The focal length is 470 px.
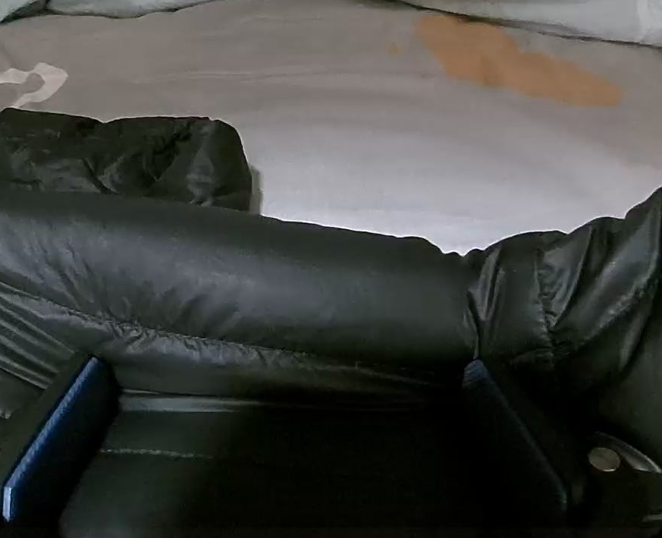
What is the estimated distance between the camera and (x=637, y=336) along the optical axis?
3.44 inches

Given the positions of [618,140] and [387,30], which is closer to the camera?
[618,140]

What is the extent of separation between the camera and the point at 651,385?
0.264ft

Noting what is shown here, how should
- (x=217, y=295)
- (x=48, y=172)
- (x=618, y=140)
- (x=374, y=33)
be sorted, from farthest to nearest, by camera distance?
1. (x=374, y=33)
2. (x=618, y=140)
3. (x=48, y=172)
4. (x=217, y=295)

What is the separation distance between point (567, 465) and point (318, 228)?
0.250 feet

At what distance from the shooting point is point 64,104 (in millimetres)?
201

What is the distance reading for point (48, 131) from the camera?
5.81 inches

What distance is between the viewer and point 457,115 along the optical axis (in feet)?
0.649

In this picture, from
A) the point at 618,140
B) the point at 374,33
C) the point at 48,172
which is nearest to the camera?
the point at 48,172

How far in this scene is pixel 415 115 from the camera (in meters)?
0.196

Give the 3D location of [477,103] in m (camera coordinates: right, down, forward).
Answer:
(0.072, -0.077, 0.205)

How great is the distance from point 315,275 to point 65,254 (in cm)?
5.9

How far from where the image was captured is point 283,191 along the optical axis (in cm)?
16.5

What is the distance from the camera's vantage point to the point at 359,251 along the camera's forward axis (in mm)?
108

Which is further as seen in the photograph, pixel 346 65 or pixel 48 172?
pixel 346 65

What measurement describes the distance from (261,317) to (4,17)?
1.167 ft

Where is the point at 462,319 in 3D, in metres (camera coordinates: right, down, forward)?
(0.031, 0.012, 0.108)

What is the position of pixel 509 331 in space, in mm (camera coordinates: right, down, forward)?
(43, 15, 107)

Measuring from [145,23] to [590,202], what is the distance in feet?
0.923

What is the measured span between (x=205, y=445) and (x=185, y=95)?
0.167m

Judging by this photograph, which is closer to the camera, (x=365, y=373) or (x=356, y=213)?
(x=365, y=373)

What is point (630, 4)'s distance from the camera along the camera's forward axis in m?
0.256
